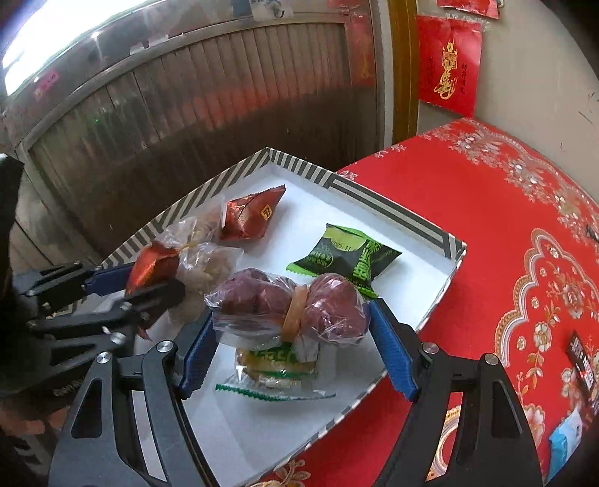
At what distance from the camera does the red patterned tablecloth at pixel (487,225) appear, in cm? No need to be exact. 17 centimetres
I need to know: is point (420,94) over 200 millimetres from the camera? yes
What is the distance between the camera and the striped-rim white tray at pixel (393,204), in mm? 157 millimetres
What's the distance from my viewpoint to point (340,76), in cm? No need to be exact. 39 centimetres
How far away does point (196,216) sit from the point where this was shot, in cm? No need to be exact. 17 centimetres
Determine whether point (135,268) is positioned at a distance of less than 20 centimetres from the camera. yes
